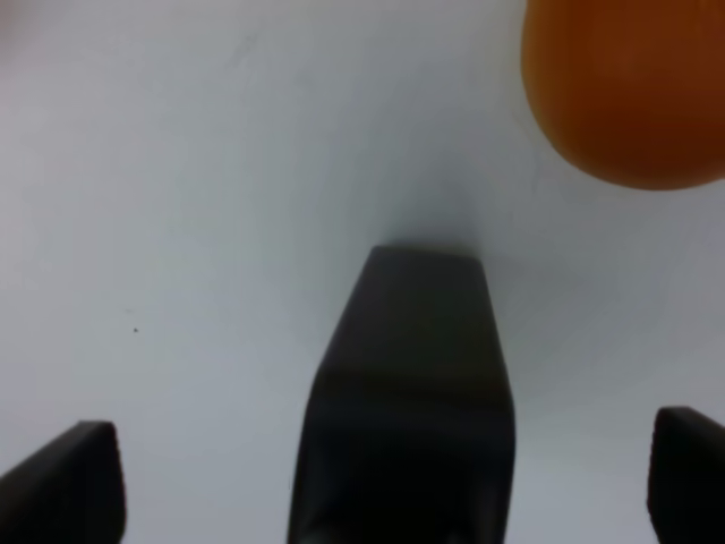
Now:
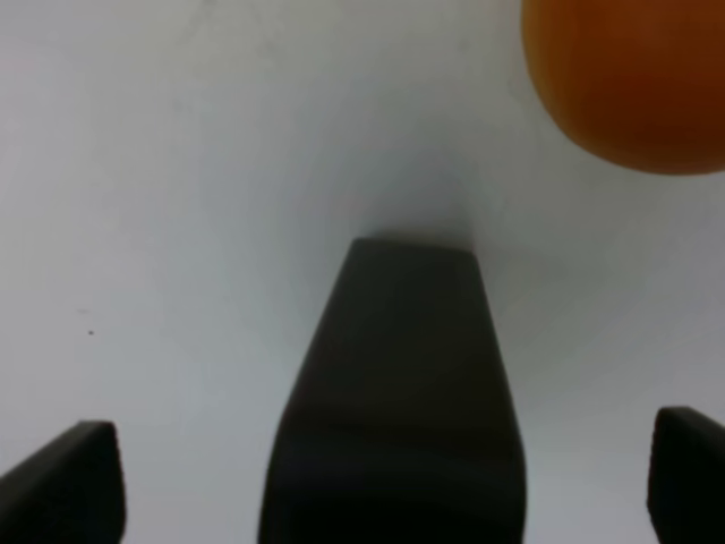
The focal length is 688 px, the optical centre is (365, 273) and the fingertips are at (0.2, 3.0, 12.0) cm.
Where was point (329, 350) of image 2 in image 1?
[351, 329]
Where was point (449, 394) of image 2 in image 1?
[451, 361]
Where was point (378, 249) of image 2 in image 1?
[395, 254]
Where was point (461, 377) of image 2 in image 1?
[463, 350]
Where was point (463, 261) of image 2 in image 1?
[471, 266]
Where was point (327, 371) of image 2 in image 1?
[351, 343]
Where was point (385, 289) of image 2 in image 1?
[399, 286]
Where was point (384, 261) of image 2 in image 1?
[399, 264]
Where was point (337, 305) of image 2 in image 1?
[356, 297]
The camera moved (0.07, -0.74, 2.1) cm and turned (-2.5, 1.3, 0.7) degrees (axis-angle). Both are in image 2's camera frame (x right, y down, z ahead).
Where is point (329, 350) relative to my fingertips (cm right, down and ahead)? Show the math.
In image 1: (351, 329)
Lens distortion: small
Without the rotation = (351, 329) rotated by (2.5, -1.3, -0.7) degrees = (336, 299)
Shift in y = 299 - 350 = -51 px
Pixels from centre = 299 - 273 = 26 px
Depth = (focal length * move down - pixels from centre * move ahead) / shift = (688 * (-0.74) - 26 * 2.1) / (-51) = (-509.12 - 54.6) / (-51) = -563.72 / (-51) = 11.1 cm
Right of the camera = (x - centre x) * depth / focal length = (329 - 365) * 11.1 / 688 = -0.6 cm
Down from the camera = (y - centre y) * depth / focal length = (350 - 273) * 11.1 / 688 = 1.2 cm
Offset = (right, down, depth) - fingertips = (-0.6, 1.2, 11.1) - (0.2, 3.0, 12.0) = (-0.8, -1.8, -0.9) cm
Would closing now pinch that exact spot? no
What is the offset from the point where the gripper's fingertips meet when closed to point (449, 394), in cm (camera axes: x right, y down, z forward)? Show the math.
In image 1: (451, 361)
Lens distortion: small
Without the rotation = (451, 361) rotated by (2.5, -1.3, -0.7) degrees = (436, 329)
Shift in y = 329 - 394 = -65 px
Pixels from centre = 329 - 273 = 56 px
Depth = (focal length * move down - pixels from centre * move ahead) / shift = (688 * (-0.74) - 56 * 2.1) / (-65) = (-509.12 - 117.6) / (-65) = -626.72 / (-65) = 9.6 cm
Right of the camera = (x - centre x) * depth / focal length = (449 - 365) * 9.6 / 688 = 1.2 cm
Down from the camera = (y - centre y) * depth / focal length = (394 - 273) * 9.6 / 688 = 1.7 cm
Offset = (right, down, depth) - fingertips = (1.2, 1.7, 9.6) - (0.2, 3.0, 12.0) = (1.0, -1.3, -2.4) cm
Would closing now pinch that exact spot? no
